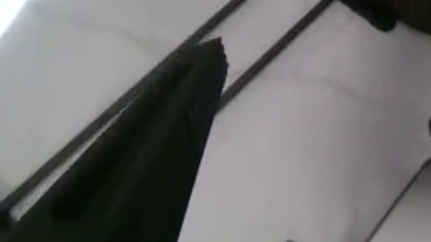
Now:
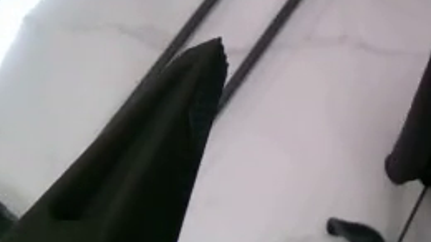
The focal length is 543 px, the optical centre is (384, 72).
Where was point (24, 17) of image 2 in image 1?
[27, 1]
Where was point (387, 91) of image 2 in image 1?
[358, 134]
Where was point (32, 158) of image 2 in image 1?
[15, 137]
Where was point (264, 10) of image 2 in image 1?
[260, 39]
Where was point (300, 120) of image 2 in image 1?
[275, 146]
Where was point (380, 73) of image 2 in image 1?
[355, 116]
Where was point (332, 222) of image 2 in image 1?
out of view
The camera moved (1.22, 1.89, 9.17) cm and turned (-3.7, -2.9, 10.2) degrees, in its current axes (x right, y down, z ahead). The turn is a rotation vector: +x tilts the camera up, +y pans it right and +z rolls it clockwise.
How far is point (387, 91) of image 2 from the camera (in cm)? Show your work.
Same point in image 1: (358, 134)
Lens distortion: small
Corrected for the turn = (358, 134) rotated by (3.7, 2.9, -10.2) degrees = (394, 100)
Parallax in y = 100 - 91 = 9 px, too small to triangulate
Depth by eye: about 89.8 cm
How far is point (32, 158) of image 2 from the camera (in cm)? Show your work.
Same point in image 1: (15, 137)
Lens distortion: small
Corrected for the turn = (15, 137) rotated by (3.7, 2.9, -10.2) degrees = (70, 160)
Parallax in x = 70 - 32 = 38 px
Pixels from centre = 70 - 384 = -314 px
Depth = (focal length * move right - pixels from centre * move ahead) / parallax = (543 * 1.22 - (-314) * 9.17) / 38 = (662.46 - (-2879.38)) / 38 = 3541.84 / 38 = 93.2 cm
